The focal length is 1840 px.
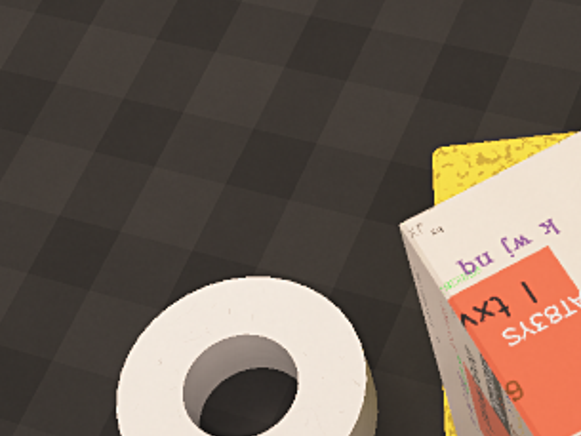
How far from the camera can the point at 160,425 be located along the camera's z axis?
49.5 centimetres

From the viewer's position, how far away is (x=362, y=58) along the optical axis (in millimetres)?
575

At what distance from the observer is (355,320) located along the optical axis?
0.524 meters

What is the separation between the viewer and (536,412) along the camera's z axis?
0.276 meters

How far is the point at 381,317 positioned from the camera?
522 millimetres

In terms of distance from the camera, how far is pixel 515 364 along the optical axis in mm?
281
